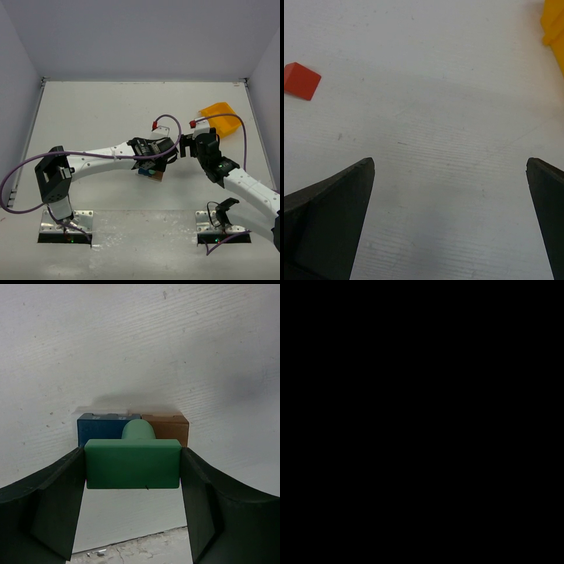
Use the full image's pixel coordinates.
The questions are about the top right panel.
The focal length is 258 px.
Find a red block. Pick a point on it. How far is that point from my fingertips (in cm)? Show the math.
Where the fingertips would meet: pixel (452, 158), depth ≈ 14.9 cm
Red block: pixel (298, 80), depth ≈ 24.6 cm
Forward = object depth − fingertip depth = 24.6 − 14.9 = 9.7 cm
Right of the fingertips ≈ -15.0 cm
Down from the fingertips ≈ -6.3 cm
Total distance = √(forward² + right² + down²) = √(9.7² + (-15.0)² + (-6.3)²) = 18.9 cm
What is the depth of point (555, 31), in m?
0.273
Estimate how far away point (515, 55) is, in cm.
29.5
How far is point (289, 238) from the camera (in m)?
0.072
